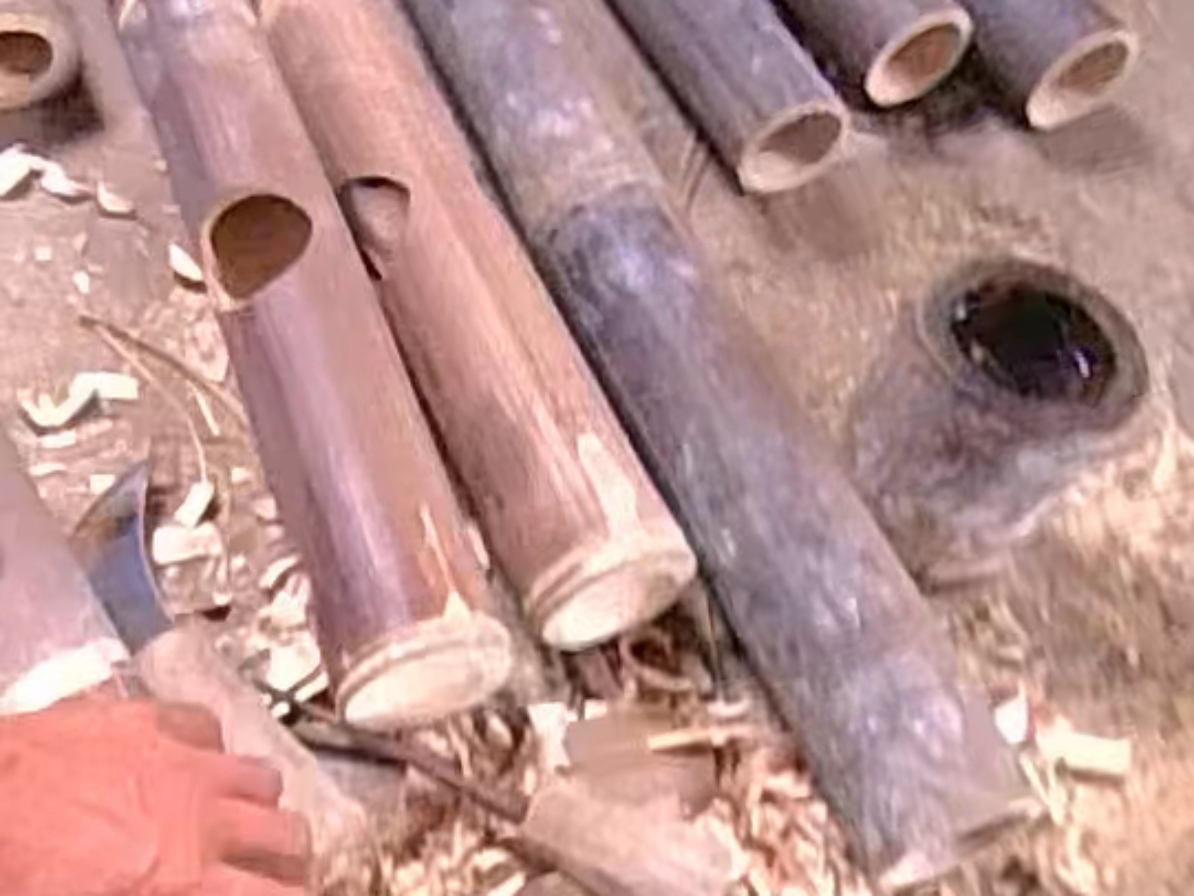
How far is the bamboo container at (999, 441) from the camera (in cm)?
66.7
